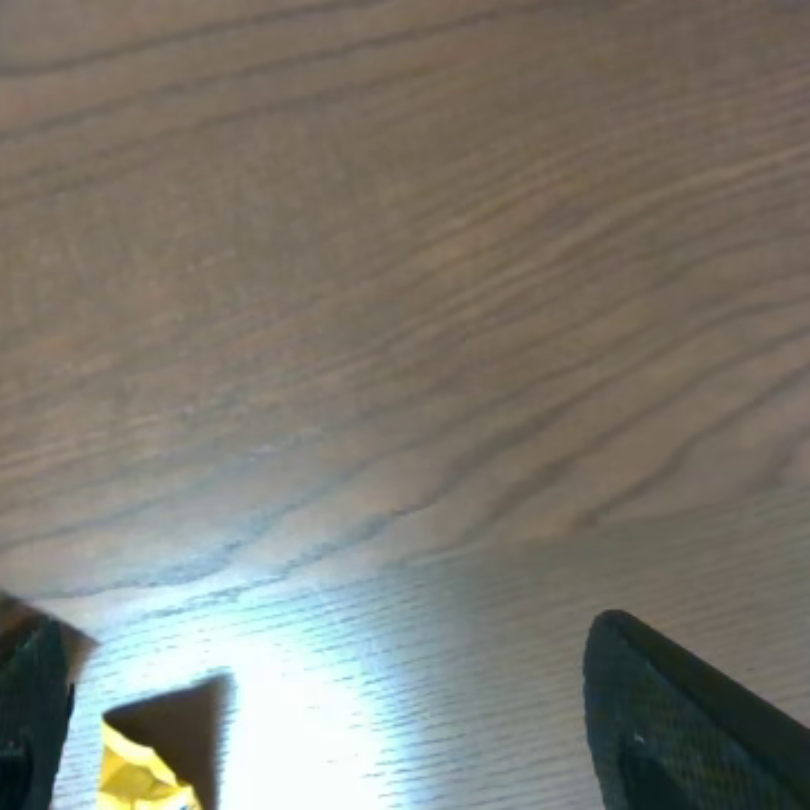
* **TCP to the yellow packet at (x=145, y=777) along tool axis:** 14.6 cm
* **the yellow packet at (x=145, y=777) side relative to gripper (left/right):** left
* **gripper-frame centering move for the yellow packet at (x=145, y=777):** left: 7.4 cm, down: 20.8 cm
